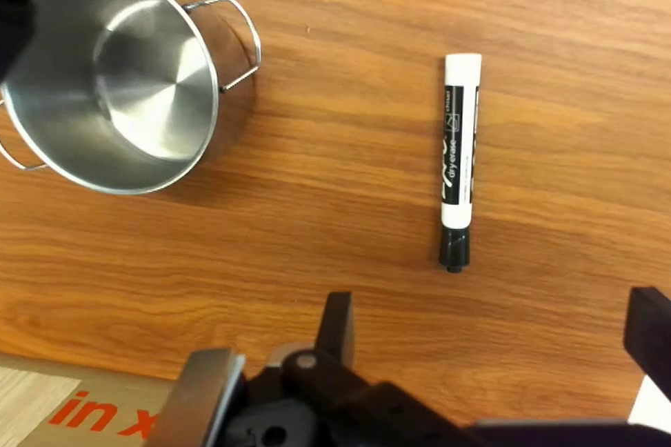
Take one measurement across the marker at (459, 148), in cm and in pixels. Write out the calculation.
Physical size ≈ 12.2 cm
Endpoints: (454, 272), (463, 54)
Size in pixels = √((463 − 454)² + (272 − 54)²) = 218 px
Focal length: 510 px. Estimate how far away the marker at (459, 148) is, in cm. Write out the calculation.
Depth = focal length × physical size ÷ size in pixels = 510 × 12.2 ÷ 218 = 28.5 cm
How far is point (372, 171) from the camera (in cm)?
30.0
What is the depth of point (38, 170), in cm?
30.8
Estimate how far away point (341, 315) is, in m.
0.139
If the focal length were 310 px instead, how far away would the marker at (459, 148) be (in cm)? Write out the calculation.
Depth = focal length × physical size ÷ size in pixels = 310 × 12.2 ÷ 218 = 17.3 cm
